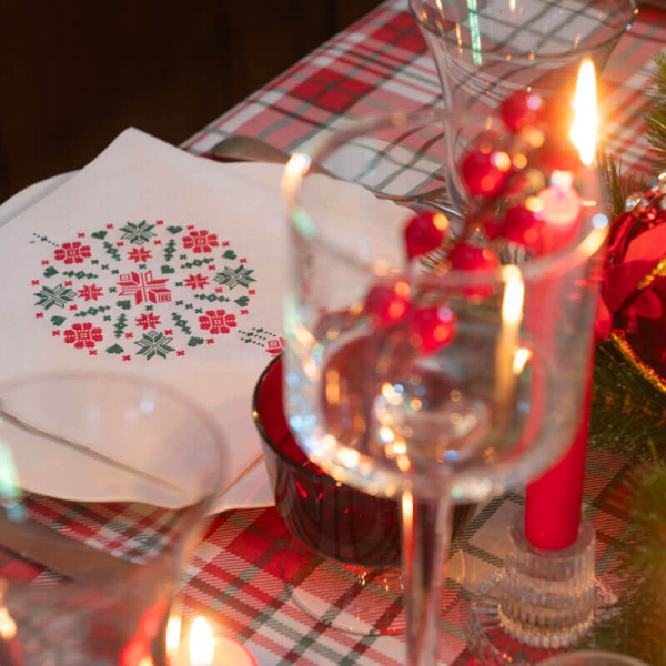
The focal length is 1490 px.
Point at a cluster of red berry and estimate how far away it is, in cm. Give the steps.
Location: (493, 214)
Endpoints: (386, 328), (562, 110)
Apparent size = √((562 − 386)² + (328 − 110)²) = 280 px
Physical size ≈ 8.0 cm
Depth = focal length × physical size / apparent size = 1490 × 8.0 / 280 = 42.6 cm
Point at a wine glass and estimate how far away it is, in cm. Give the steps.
Location: (425, 346)
Endpoints: (390, 115), (434, 662)
Apparent size = √((434 − 390)² + (662 − 115)²) = 549 px
Physical size ≈ 15.4 cm
Depth = focal length × physical size / apparent size = 1490 × 15.4 / 549 = 41.8 cm
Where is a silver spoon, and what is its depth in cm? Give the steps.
Location: (281, 157)
Endpoints: (217, 143), (458, 214)
Apparent size = √((458 − 217)² + (214 − 143)²) = 251 px
Physical size ≈ 14.0 cm
Depth = focal length × physical size / apparent size = 1490 × 14.0 / 251 = 83.1 cm
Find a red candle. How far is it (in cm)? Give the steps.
Location: (558, 493)
Endpoints: (543, 546), (592, 357)
Apparent size = √((592 − 543)² + (546 − 357)²) = 195 px
Physical size ≈ 6.8 cm
Depth = focal length × physical size / apparent size = 1490 × 6.8 / 195 = 52.0 cm
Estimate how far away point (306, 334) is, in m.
0.42
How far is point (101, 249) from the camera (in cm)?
74.9
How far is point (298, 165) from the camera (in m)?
0.42
